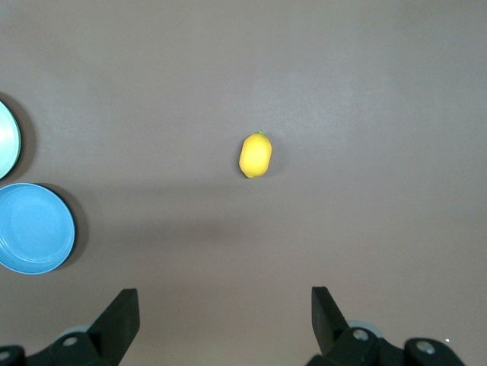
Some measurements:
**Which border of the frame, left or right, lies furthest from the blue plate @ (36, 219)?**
right

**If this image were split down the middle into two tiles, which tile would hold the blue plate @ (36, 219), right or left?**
left

